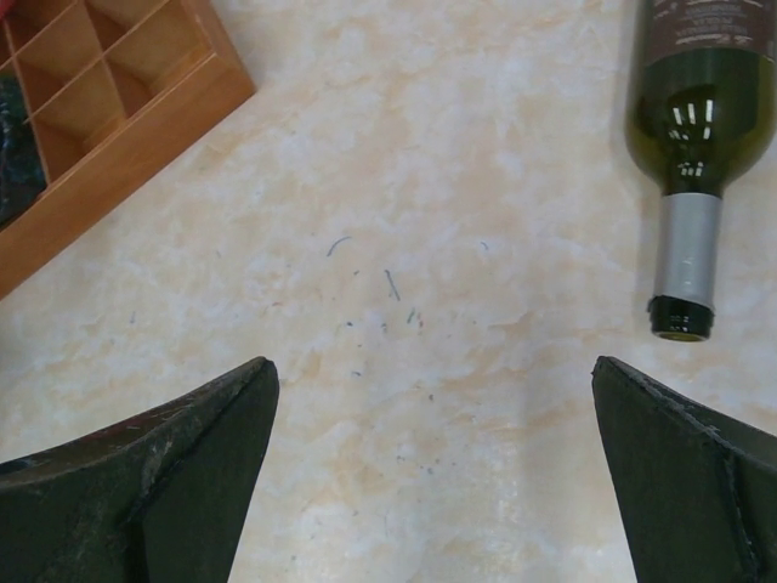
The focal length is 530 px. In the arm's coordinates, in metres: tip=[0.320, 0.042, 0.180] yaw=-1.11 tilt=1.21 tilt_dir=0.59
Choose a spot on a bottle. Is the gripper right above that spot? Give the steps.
Bottle: at (701, 115)
Going straight down, the gripper lands at: (533, 417)
Offset right in the image ≈ 0.099 m
Offset up in the image ≈ 0.132 m
Image right, in the arm's axes = (cos(yaw), sin(yaw)) = (cos(-1.11), sin(-1.11)) = (0.445, -0.896)
Image up, in the arm's axes = (-sin(yaw), cos(yaw)) = (0.896, 0.445)
Move = offset right × image right + offset up × image up = 0.099 × (0.445, -0.896) + 0.132 × (0.896, 0.445) = (0.162, -0.030) m
Target = tip + move = (0.320, 0.042) + (0.162, -0.030) = (0.482, 0.012) m
Distance to move = √(0.162² + (-0.030)²) = 0.165 m
Lined up (within 0.02 m)? 0.165 ≥ 0.02, so no
